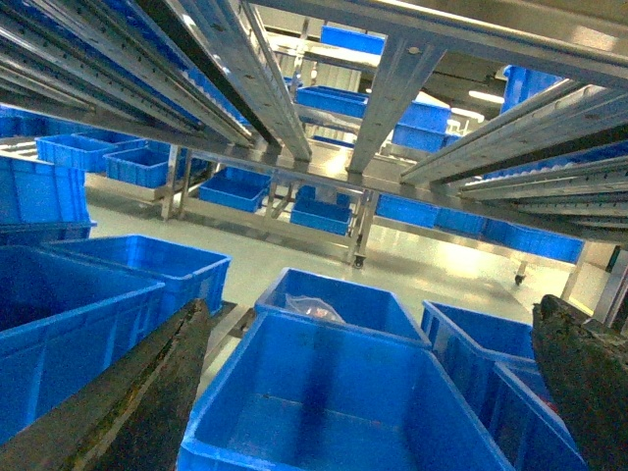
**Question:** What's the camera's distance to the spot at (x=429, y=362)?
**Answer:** about 68.4 centimetres

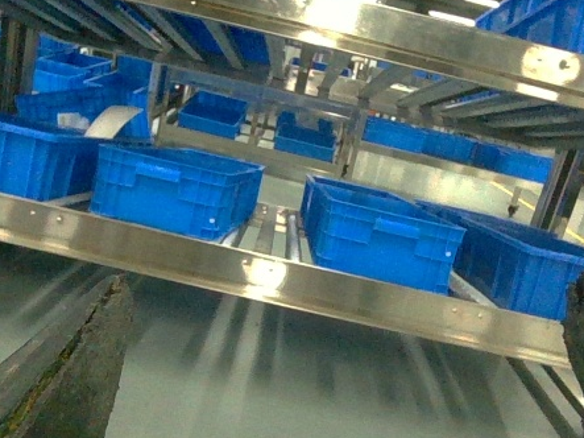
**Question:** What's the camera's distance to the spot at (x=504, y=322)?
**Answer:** about 119.6 centimetres

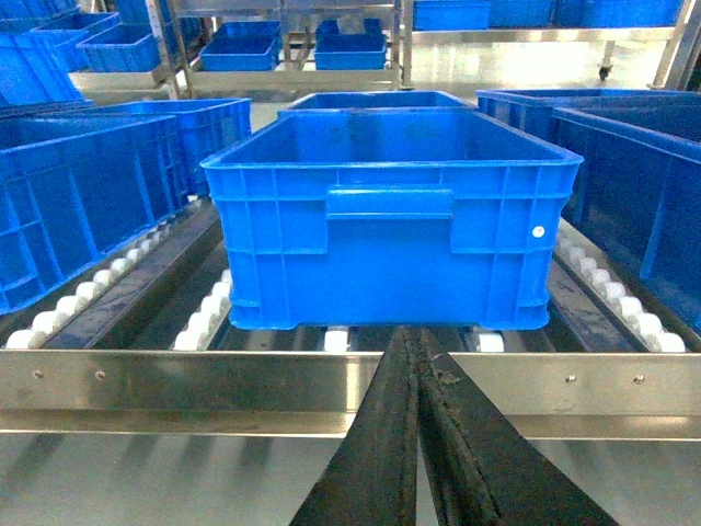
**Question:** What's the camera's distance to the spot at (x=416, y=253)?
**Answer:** about 39.2 centimetres

